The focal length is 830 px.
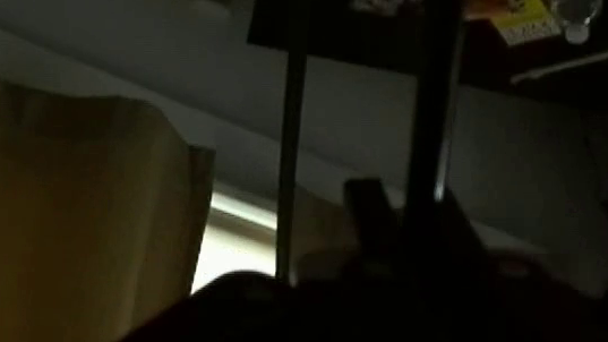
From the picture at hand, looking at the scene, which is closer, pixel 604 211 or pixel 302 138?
pixel 302 138

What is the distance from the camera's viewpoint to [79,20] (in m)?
1.46

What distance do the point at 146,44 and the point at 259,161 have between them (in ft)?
1.00

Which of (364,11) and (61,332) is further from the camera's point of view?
(364,11)

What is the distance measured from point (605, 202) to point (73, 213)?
4.014ft

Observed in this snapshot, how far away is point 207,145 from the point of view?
57.36 inches

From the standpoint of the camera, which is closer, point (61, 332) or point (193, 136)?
point (61, 332)

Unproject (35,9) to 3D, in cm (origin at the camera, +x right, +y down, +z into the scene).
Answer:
(-47.0, -28.3, 141.1)

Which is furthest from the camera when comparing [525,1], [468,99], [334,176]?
[468,99]

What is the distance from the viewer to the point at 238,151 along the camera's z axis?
4.895ft

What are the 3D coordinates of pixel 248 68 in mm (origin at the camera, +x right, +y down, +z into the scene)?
(-111, -203, 1632)

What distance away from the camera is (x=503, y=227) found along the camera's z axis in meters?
1.81

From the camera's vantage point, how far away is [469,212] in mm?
1770

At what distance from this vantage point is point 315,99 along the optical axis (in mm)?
1645

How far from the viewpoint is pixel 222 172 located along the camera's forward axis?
145.4 cm

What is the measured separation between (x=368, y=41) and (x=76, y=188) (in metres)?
0.58

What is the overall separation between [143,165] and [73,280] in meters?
0.20

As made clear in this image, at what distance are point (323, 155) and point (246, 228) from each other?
234mm

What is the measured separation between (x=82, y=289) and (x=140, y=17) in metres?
0.59

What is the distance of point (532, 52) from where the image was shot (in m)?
1.47

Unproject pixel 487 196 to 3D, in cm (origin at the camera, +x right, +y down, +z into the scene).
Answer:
(38.8, 5.3, 181.0)

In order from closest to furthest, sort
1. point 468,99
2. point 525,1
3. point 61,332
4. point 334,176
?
1. point 61,332
2. point 525,1
3. point 334,176
4. point 468,99

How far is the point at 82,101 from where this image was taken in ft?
4.11
